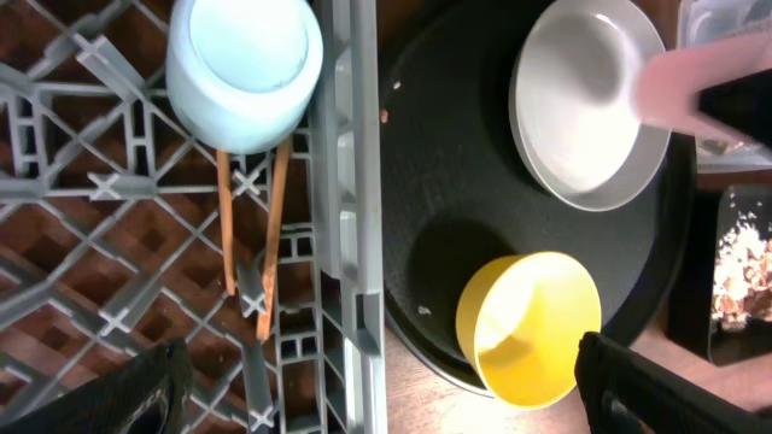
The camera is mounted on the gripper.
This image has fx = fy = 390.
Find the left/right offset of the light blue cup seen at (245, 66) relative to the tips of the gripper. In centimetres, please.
5.4 centimeters left
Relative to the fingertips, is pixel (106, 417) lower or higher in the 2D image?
Lower
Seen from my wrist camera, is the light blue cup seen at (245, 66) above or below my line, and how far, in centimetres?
5.8 centimeters up
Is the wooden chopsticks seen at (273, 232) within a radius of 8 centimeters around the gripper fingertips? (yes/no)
No
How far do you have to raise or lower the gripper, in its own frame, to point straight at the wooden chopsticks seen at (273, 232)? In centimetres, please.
4.2 centimeters down
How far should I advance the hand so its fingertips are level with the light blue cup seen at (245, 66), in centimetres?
9.1 centimeters
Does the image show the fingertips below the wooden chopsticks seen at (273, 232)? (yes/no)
Yes
